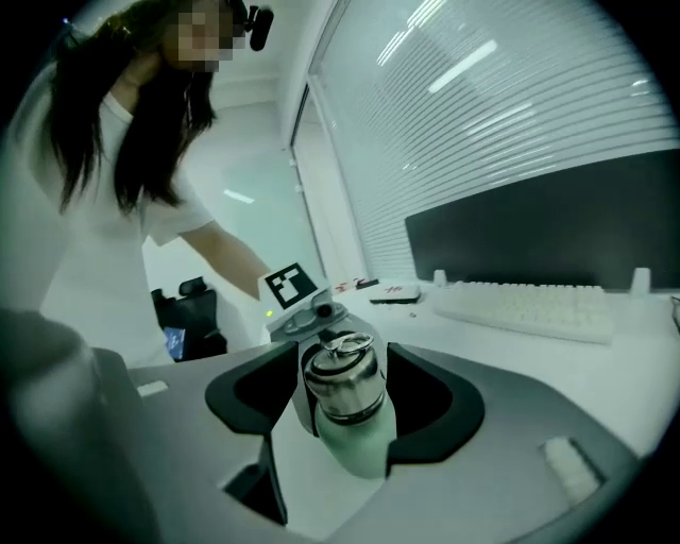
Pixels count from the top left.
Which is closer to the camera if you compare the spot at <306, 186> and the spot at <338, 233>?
The spot at <306, 186> is closer to the camera.
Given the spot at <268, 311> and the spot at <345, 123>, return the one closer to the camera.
The spot at <268, 311> is the nearer one.
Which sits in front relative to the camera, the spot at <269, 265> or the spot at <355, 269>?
The spot at <269, 265>.
